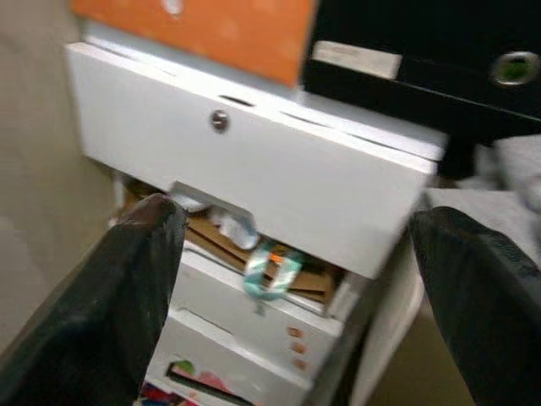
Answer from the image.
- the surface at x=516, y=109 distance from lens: 0.27 meters
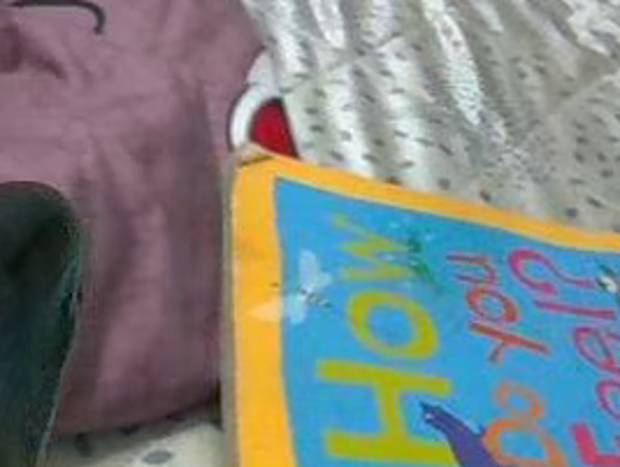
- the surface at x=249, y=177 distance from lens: 0.34 meters
